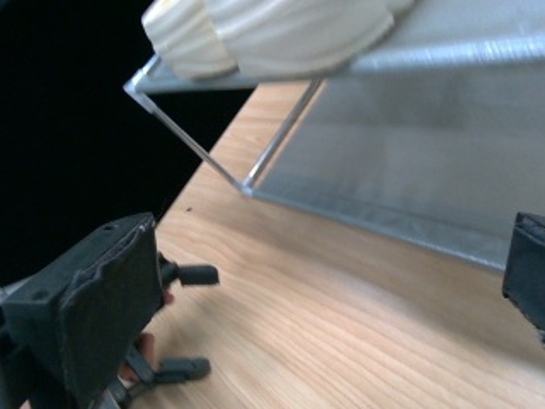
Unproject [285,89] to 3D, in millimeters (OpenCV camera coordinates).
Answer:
(22, -189, 610)

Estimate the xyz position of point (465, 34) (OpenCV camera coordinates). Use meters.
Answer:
(0.071, -0.062, 0.130)

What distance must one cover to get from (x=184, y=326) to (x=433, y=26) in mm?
416

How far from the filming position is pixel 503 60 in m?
0.114

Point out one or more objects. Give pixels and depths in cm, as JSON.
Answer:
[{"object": "clogs", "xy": [269, 29], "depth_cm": 15.1}]

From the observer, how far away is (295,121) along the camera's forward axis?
1.762ft

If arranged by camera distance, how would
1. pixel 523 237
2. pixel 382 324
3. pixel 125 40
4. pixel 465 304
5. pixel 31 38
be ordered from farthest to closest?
pixel 125 40 → pixel 31 38 → pixel 382 324 → pixel 465 304 → pixel 523 237

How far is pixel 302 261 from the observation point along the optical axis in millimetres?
390

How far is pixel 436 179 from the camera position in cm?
33.5

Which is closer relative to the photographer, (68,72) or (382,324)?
(382,324)

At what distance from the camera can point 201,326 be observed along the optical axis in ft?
1.426

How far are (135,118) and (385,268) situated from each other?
1179 mm

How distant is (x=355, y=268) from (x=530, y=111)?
209mm

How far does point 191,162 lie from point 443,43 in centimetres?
137.2

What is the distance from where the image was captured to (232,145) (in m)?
0.618

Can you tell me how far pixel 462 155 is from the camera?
1.086 ft

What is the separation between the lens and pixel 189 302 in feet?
1.549
